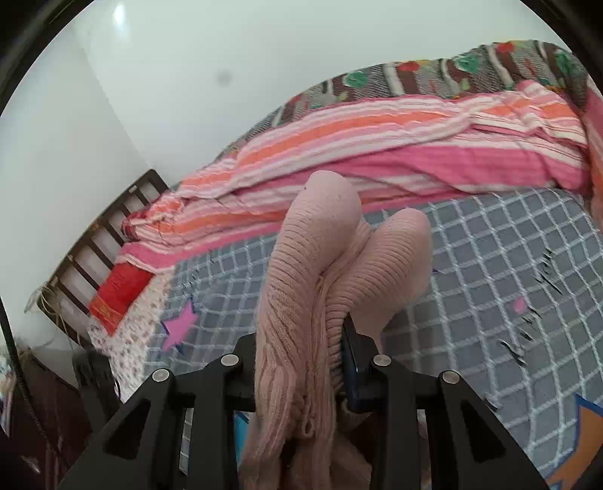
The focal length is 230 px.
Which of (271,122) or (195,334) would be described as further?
(271,122)

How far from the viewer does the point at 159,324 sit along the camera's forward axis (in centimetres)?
50.5

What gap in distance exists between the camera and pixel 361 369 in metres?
0.08

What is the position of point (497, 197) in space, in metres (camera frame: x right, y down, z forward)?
(0.326, -0.102, 0.286)

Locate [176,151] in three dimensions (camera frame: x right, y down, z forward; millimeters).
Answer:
(-623, -513, 918)

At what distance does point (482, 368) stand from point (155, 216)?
1000 mm

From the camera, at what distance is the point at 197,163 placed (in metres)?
0.93

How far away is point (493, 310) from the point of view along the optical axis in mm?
215

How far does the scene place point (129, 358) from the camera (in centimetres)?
46.8

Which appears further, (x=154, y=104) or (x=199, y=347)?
(x=154, y=104)

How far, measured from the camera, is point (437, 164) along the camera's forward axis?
13.04 inches

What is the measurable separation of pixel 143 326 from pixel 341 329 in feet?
2.25

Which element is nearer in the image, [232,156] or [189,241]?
[232,156]

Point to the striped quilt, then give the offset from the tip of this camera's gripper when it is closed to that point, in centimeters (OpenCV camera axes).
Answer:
(377,151), offset (12.6, -22.4, 24.0)

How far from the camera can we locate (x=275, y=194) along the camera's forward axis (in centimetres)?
50.2

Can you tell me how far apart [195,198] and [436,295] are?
66.7 cm

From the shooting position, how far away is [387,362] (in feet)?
0.26

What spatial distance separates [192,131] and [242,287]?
770 millimetres
